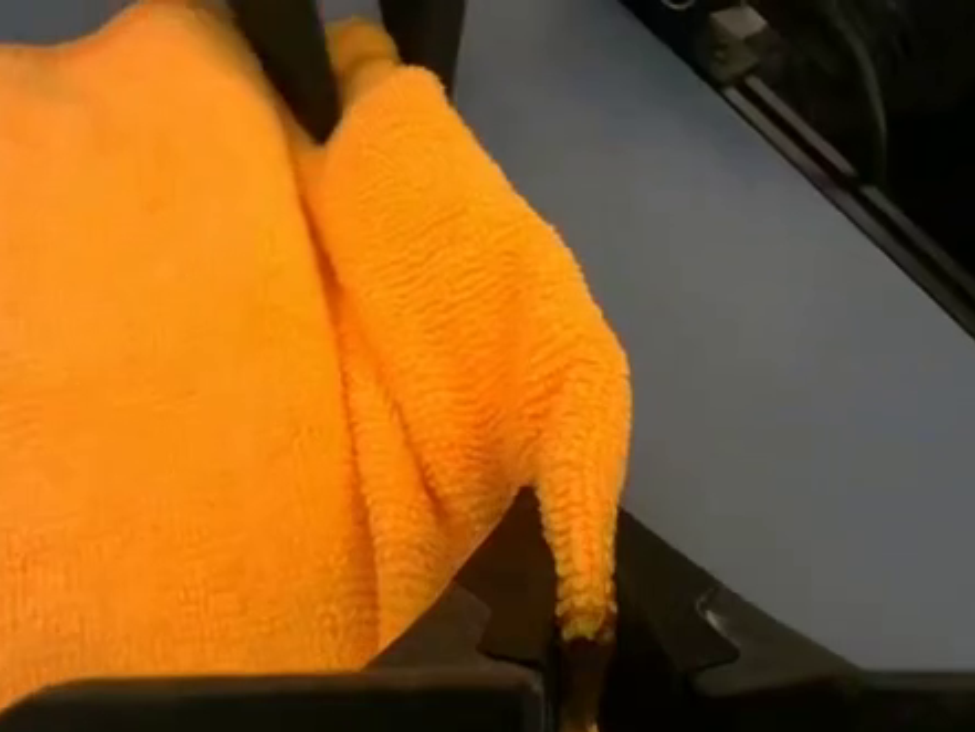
Report the horizontal and vertical correction that brings the gripper in line with the cloth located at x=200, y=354.
left 0.063 meters, then up 0.021 meters
Depth to the cloth, please.
0.126 meters
